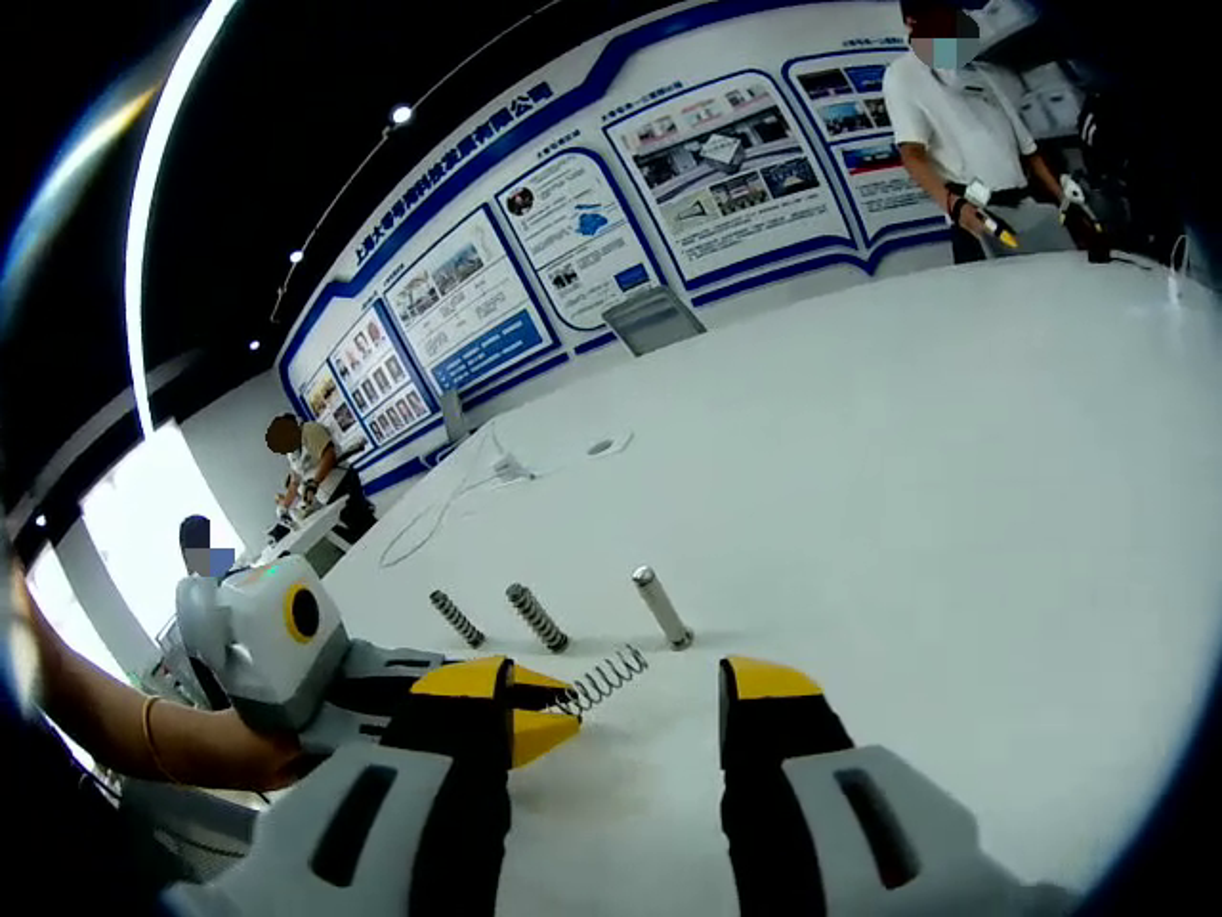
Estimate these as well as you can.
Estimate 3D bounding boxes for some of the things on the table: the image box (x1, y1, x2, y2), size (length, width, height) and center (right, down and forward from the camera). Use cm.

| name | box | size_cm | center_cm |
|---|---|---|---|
| metal pin | [632, 565, 693, 650] | [1.2, 0.5, 5.8] | [2.9, 8.3, 20.4] |

